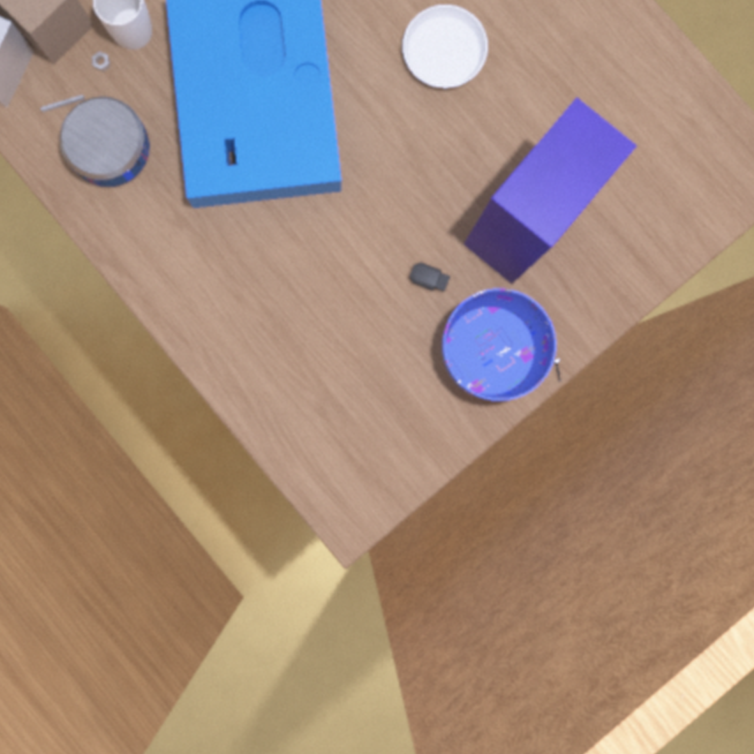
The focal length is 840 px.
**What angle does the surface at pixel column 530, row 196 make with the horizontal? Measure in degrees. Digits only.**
0

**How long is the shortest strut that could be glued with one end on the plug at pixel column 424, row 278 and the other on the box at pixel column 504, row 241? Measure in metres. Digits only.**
0.036

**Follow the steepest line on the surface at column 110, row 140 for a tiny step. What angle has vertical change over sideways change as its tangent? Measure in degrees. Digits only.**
0

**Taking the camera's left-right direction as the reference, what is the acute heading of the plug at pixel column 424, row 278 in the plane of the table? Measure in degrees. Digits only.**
21

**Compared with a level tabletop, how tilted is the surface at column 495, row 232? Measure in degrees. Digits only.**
90

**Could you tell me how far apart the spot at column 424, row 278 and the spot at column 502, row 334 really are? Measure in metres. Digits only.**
0.098

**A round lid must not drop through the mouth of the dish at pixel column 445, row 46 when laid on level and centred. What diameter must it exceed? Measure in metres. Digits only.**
0.082

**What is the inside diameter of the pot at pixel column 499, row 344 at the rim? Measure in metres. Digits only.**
0.104

